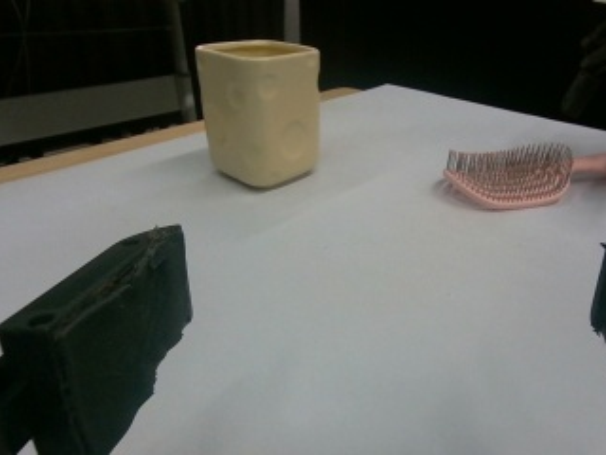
(1) Which side of the image, left or right, is farther from the pink hairbrush?
[1] right [2] left
Solution: [2] left
(2) Would moving the gripper rightward in the image take it from the pink hairbrush toward the cup?
[1] no [2] yes
Solution: [1] no
